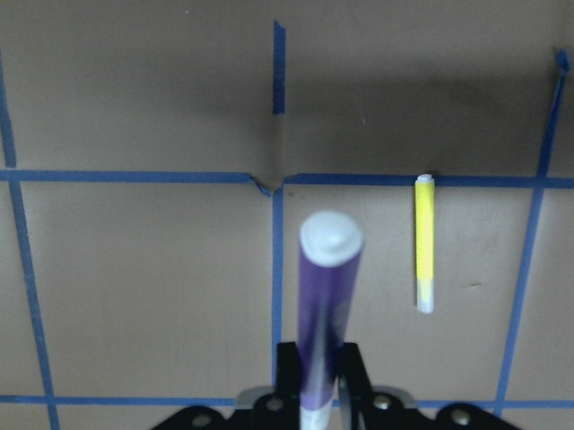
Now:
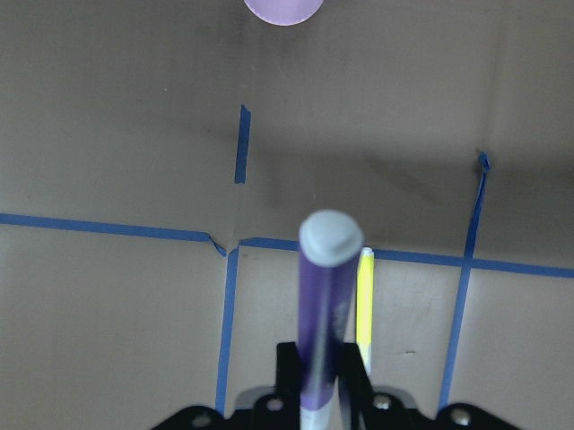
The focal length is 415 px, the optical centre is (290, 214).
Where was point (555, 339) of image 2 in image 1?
out of view
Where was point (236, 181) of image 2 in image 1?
[274, 112]
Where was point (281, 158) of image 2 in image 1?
[323, 80]
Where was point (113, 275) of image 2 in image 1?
[154, 226]
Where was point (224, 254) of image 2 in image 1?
[268, 195]
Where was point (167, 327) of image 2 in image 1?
[216, 275]
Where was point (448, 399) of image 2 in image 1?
[518, 331]
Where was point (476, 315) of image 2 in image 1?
[550, 240]
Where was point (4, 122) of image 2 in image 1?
[17, 68]
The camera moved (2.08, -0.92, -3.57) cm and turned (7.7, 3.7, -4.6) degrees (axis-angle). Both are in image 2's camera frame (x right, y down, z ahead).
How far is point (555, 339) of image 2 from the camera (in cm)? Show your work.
Same point in image 1: out of view, so can't triangulate
Depth by eye ≈ 44.3 cm
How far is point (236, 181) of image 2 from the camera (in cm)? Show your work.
Same point in image 1: (274, 112)
Lens distortion: small
Corrected for the turn = (274, 112) rotated by (-7.7, -3.7, 4.6) degrees = (254, 167)
Parallax in x = 254 - 236 = 18 px
Pixels from centre = 254 - 290 = -36 px
Depth = (focal length × move right - pixels from centre × move ahead) / parallax = (415 × 2.08 - (-36) × (-3.57)) / 18 = (863.2 - 128.52) / 18 = 734.68 / 18 = 40.8 cm
